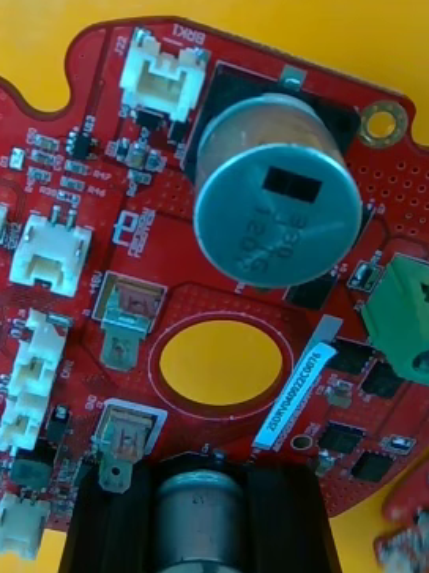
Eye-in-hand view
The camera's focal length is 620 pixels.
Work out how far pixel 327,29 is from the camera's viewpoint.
Pixel 327,29 sits about 128 mm away.
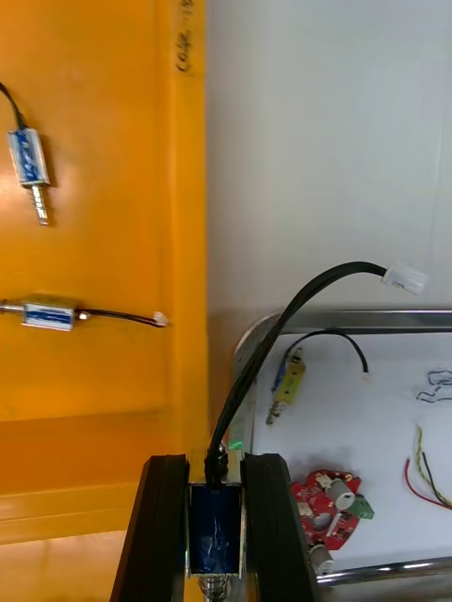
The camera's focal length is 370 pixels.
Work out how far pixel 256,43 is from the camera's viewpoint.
Pixel 256,43 sits about 225 mm away.
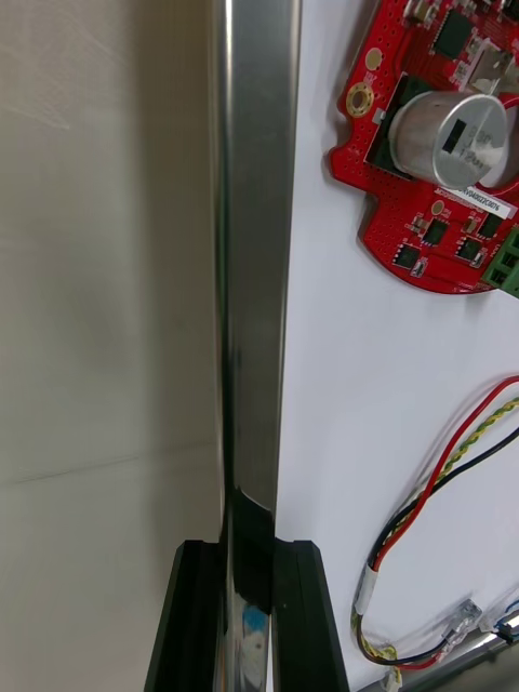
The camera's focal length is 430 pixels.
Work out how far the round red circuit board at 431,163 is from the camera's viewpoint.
The round red circuit board at 431,163 sits about 104 mm away.
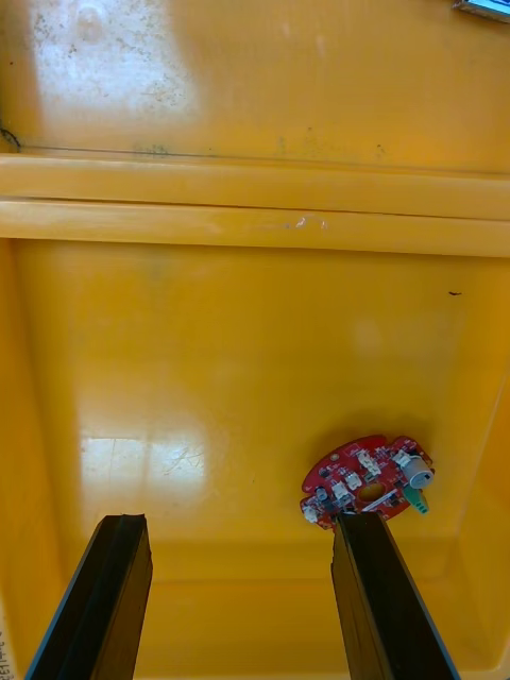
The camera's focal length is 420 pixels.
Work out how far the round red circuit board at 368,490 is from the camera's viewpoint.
The round red circuit board at 368,490 sits about 292 mm away.
